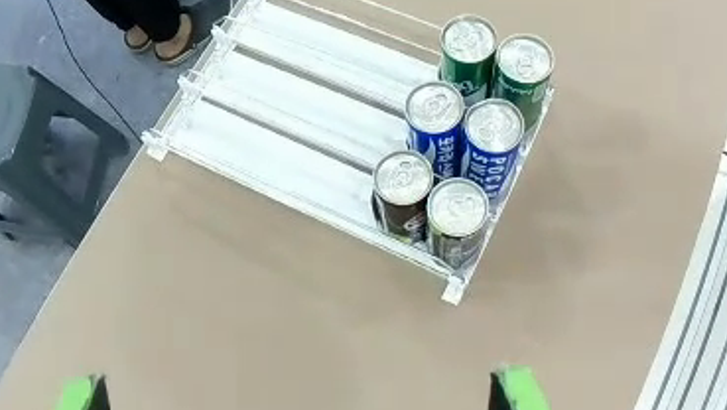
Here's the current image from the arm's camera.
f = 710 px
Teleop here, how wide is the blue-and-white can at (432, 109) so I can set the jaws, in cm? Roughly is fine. 4 centimeters
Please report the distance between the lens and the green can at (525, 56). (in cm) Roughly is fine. 61 centimeters
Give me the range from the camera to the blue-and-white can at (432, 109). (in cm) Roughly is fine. 60 centimeters
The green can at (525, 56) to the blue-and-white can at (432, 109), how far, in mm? 100 millimeters
